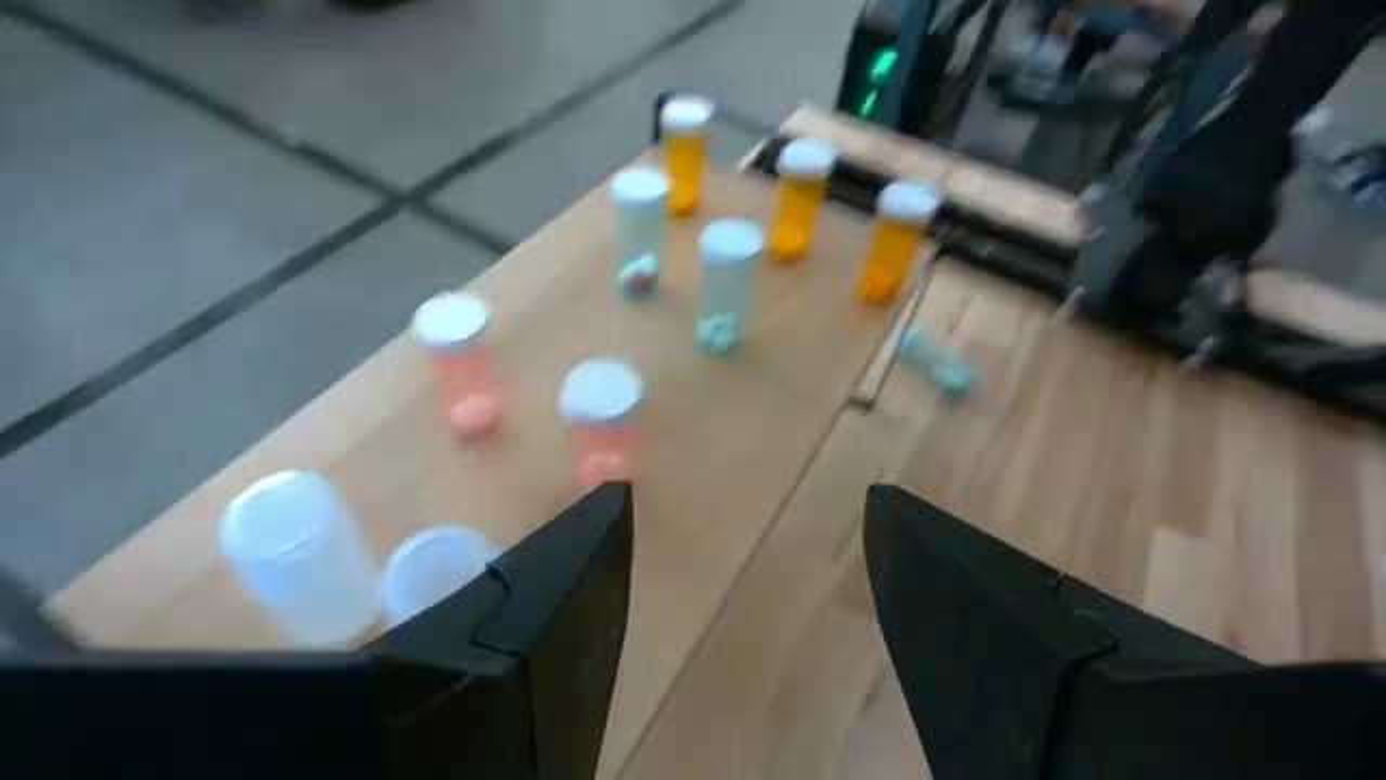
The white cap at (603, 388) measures 27 millimetres across.
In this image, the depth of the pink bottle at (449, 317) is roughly 257 millimetres.
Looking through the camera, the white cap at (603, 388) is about 241 millimetres away.
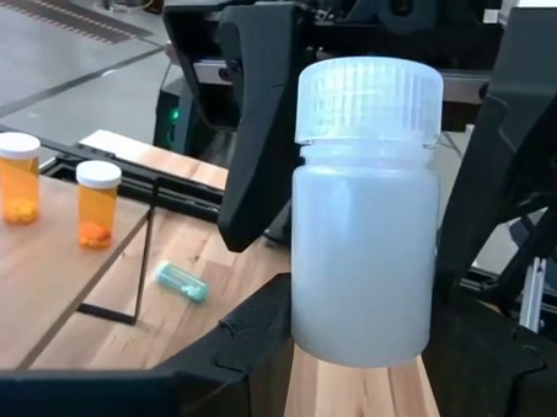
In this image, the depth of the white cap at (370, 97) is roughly 81 millimetres.
